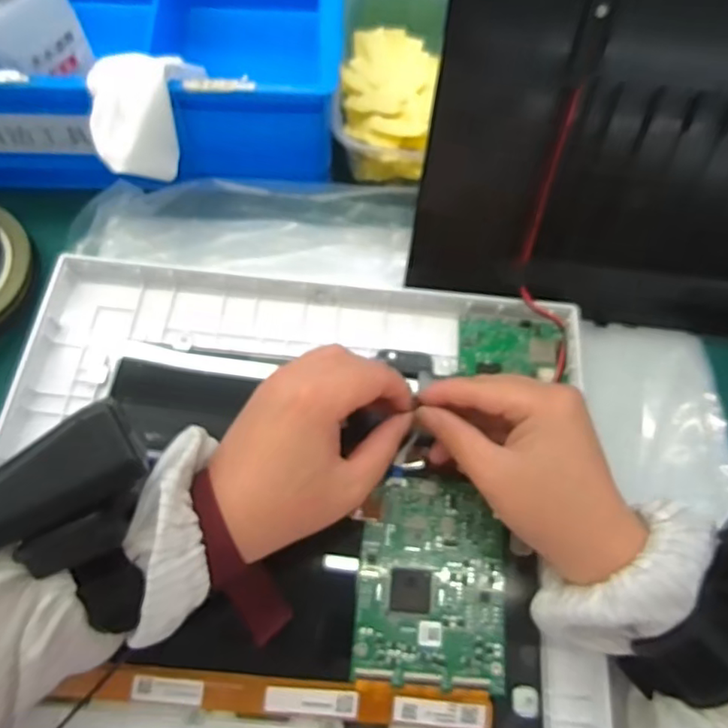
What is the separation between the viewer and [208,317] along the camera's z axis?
0.336m

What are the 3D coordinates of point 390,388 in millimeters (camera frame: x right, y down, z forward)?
(13, 12, 266)

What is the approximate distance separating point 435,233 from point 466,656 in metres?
0.211

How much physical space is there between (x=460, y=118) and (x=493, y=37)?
35 mm

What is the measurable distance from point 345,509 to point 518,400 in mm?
89

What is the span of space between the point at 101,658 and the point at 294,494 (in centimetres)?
10.4

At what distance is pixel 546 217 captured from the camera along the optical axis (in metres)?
0.304

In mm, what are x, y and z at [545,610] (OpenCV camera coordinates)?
(78, 105, 242)

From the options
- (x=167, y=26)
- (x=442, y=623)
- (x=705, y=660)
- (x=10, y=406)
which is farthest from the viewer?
(x=167, y=26)

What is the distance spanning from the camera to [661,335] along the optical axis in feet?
1.147

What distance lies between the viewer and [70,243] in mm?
355

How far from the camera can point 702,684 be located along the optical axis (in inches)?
8.90

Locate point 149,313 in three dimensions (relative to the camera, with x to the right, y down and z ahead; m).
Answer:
(-0.125, -0.029, 0.335)

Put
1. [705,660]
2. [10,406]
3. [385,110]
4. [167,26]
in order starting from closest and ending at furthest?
[705,660]
[10,406]
[385,110]
[167,26]

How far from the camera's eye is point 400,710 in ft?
0.832

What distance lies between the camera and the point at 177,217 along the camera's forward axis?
36.2cm

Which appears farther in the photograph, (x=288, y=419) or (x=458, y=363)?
(x=458, y=363)

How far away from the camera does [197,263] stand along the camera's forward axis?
0.349 meters

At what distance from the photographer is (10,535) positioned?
0.672ft

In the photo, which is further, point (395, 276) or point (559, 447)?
point (395, 276)

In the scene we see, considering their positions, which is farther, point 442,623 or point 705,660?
point 442,623

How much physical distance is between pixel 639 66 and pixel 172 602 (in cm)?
30.2

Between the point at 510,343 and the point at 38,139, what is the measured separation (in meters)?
0.308
